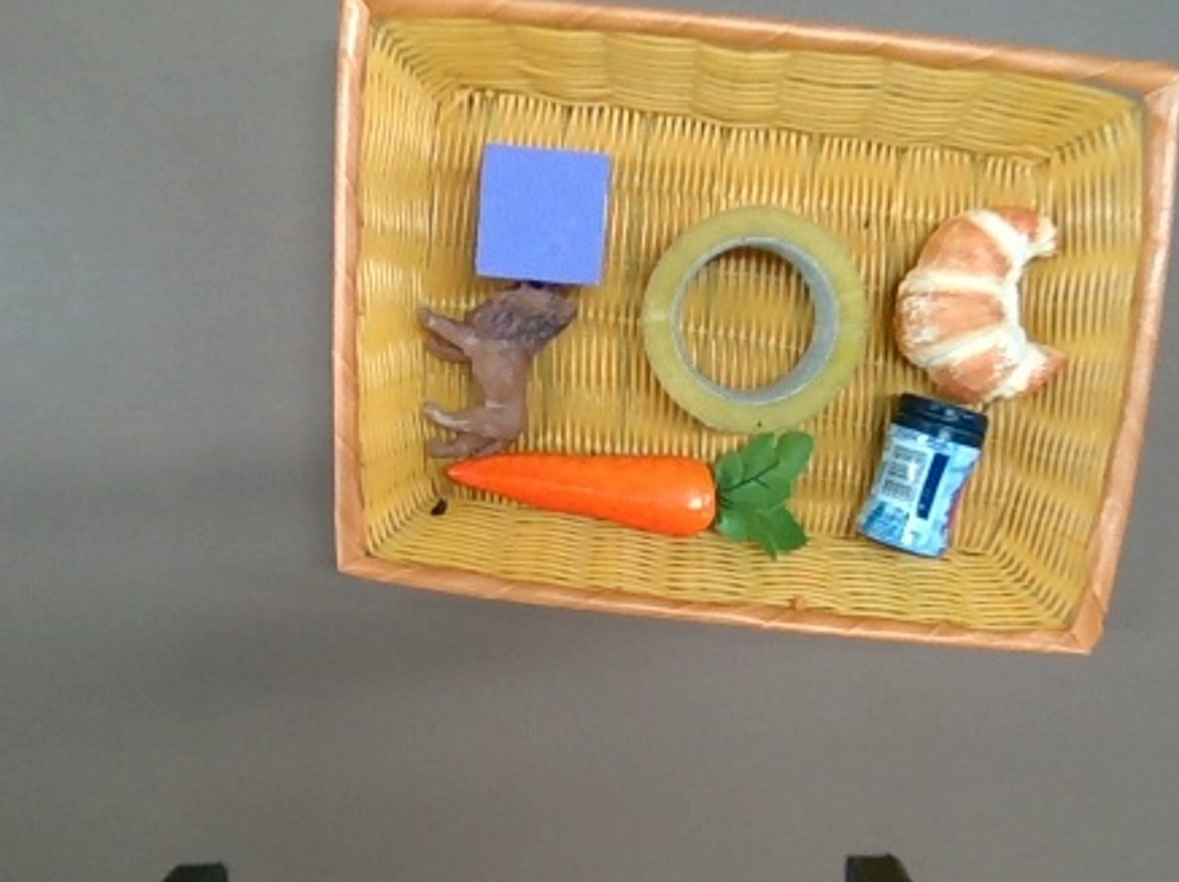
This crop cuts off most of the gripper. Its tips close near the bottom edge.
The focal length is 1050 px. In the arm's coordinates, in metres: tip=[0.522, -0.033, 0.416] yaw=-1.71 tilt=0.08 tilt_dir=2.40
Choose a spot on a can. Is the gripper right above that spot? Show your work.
Can: pixel (924, 476)
Where the gripper would land: (617, 470)
Offset right in the image ≈ 0.157 m
Offset up in the image ≈ 0.000 m
Image right, in the arm's axes = (cos(yaw), sin(yaw)) = (cos(-1.71), sin(-1.71)) = (-0.139, -0.990)
Image up, in the arm's axes = (-sin(yaw), cos(yaw)) = (0.990, -0.139)
Move = offset right × image right + offset up × image up = 0.157 × (-0.139, -0.990) + 0.000 × (0.990, -0.139) = (-0.022, -0.155) m
New position = tip + move = (0.522, -0.033) + (-0.022, -0.155) = (0.500, -0.188) m
Distance to move = √((-0.022)² + (-0.155)²) = 0.157 m
Lined up (within 0.02 m)? 0.157 ≥ 0.02, so no
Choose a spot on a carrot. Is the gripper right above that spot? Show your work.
Carrot: pixel (621, 486)
Where the gripper would land: (617, 470)
Offset right in the image ≈ 0.002 m
Offset up in the image ≈ -0.008 m
Image right, in the arm's axes = (cos(yaw), sin(yaw)) = (cos(-1.71), sin(-1.71)) = (-0.139, -0.990)
Image up, in the arm's axes = (-sin(yaw), cos(yaw)) = (0.990, -0.139)
Move = offset right × image right + offset up × image up = 0.002 × (-0.139, -0.990) + (-0.008) × (0.990, -0.139) = (-0.008, -0.001) m
New position = tip + move = (0.522, -0.033) + (-0.008, -0.001) = (0.514, -0.034) m
Distance to move = √((-0.008)² + (-0.001)²) = 0.008 m
Lined up (within 0.02 m)? 0.008 < 0.02, so yes
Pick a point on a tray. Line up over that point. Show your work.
Tray: pixel (357, 273)
Where the gripper would land: (617, 470)
Offset right in the image ≈ -0.123 m
Offset up in the image ≈ 0.103 m
Image right, in the arm's axes = (cos(yaw), sin(yaw)) = (cos(-1.71), sin(-1.71)) = (-0.139, -0.990)
Image up, in the arm's axes = (-sin(yaw), cos(yaw)) = (0.990, -0.139)
Move = offset right × image right + offset up × image up = -0.123 × (-0.139, -0.990) + 0.103 × (0.990, -0.139) = (0.119, 0.107) m
New position = tip + move = (0.522, -0.033) + (0.119, 0.107) = (0.641, 0.074) m
Distance to move = √(0.119² + 0.107²) = 0.160 m
Lined up already (within 0.02 m)? 0.160 ≥ 0.02, so no
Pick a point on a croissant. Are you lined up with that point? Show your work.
Croissant: pixel (969, 295)
Where the gripper would land: (617, 470)
Offset right in the image ≈ 0.175 m
Offset up in the image ≈ 0.090 m
Image right, in the arm's axes = (cos(yaw), sin(yaw)) = (cos(-1.71), sin(-1.71)) = (-0.139, -0.990)
Image up, in the arm's axes = (-sin(yaw), cos(yaw)) = (0.990, -0.139)
Move = offset right × image right + offset up × image up = 0.175 × (-0.139, -0.990) + 0.090 × (0.990, -0.139) = (0.065, -0.186) m
New position = tip + move = (0.522, -0.033) + (0.065, -0.186) = (0.587, -0.219) m
Distance to move = √(0.065² + (-0.186)²) = 0.197 m
Lined up (within 0.02 m)? 0.197 ≥ 0.02, so no
